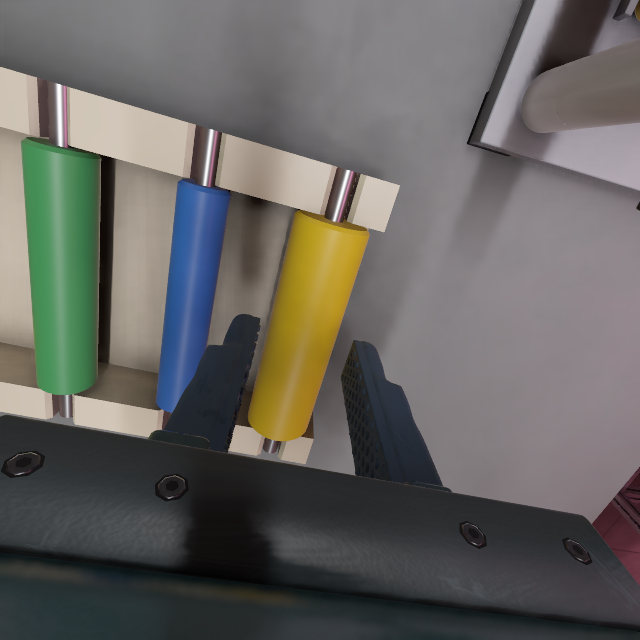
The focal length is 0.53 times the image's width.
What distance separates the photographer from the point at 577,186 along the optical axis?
0.550ft

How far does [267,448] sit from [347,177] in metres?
0.14

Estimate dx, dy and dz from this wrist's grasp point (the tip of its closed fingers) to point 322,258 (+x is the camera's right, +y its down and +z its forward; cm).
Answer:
(0.9, -3.6, -1.7)

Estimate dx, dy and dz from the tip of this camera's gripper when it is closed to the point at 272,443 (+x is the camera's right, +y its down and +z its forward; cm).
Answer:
(-1.8, 5.4, 3.6)

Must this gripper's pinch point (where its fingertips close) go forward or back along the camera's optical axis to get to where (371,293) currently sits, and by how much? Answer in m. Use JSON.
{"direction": "forward", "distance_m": 0.035}

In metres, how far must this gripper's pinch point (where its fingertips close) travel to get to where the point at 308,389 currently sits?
0.02

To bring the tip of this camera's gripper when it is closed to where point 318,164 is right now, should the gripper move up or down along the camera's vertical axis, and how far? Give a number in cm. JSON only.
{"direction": "up", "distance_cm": 6.9}

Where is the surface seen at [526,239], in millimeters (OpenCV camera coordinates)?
(104, -40, 177)

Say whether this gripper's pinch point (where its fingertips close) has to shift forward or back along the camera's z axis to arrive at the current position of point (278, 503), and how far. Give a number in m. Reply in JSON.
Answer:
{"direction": "back", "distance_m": 0.096}

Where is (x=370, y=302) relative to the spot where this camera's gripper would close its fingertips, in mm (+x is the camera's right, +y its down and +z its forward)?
(35, -22, 37)

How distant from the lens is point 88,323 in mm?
156

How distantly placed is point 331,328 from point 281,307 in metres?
0.02

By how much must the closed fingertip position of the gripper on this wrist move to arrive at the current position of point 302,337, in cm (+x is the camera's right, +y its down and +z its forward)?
(0.0, -0.5, -0.3)

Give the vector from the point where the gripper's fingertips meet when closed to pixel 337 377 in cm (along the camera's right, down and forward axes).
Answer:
(1.8, 2.2, 5.6)

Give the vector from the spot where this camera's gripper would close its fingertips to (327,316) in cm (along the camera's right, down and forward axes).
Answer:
(1.1, -1.4, -0.5)

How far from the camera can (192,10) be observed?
0.14 meters

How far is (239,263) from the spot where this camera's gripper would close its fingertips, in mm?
55

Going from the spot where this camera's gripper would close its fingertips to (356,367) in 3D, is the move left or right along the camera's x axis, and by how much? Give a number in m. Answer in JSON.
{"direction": "right", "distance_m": 0.021}

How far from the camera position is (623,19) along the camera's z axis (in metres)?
0.13

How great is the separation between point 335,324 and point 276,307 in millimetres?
27
